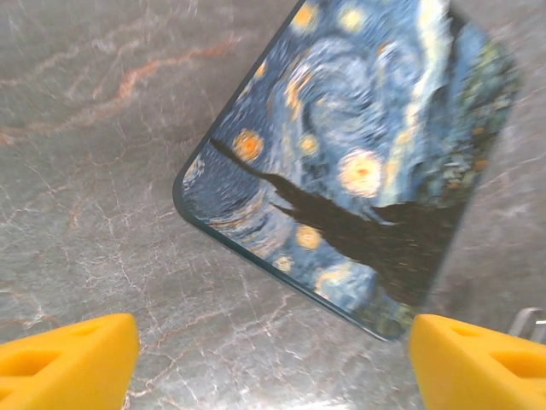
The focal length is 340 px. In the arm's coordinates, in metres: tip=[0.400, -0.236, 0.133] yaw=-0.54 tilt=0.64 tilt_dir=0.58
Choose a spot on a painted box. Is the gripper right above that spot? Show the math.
Painted box: at (358, 163)
Going straight down, the gripper lands at: (215, 284)
Offset right in the image ≈ 0.055 m
Offset up in the image ≈ 0.061 m
Image right, in the arm's axes = (cos(yaw), sin(yaw)) = (cos(-0.54), sin(-0.54)) = (0.858, -0.514)
Image up, in the arm's axes = (-sin(yaw), cos(yaw)) = (0.514, 0.858)
Move = offset right × image right + offset up × image up = 0.055 × (0.858, -0.514) + 0.061 × (0.514, 0.858) = (0.079, 0.024) m
Target = tip + move = (0.400, -0.236) + (0.079, 0.024) = (0.479, -0.212) m
Distance to move = √(0.079² + 0.024²) = 0.083 m
Lined up (within 0.02 m)? 0.083 ≥ 0.02, so no
